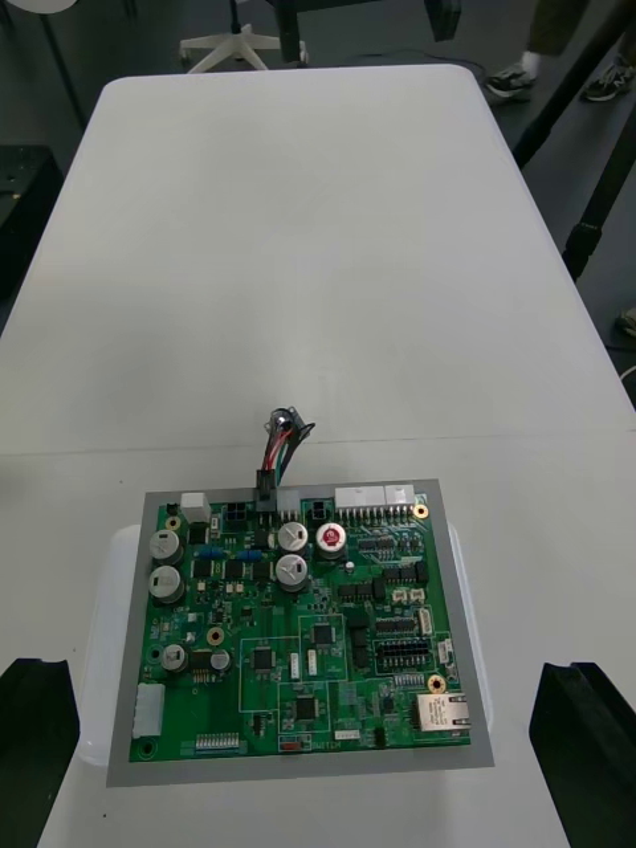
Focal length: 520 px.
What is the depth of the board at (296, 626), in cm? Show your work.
Physical size ≈ 17.2 cm
Edge pixels: (143, 633), (448, 620)
Apparent size = sqrt((448 - 143)^2 + (633 - 620)^2) = 305 px
Distance from the camera = focal length * physical size / apparent size = 520 * 17.2 / 305 = 29.3 cm
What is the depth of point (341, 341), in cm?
62.5
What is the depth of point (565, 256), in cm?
101.7
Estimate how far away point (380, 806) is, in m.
0.378
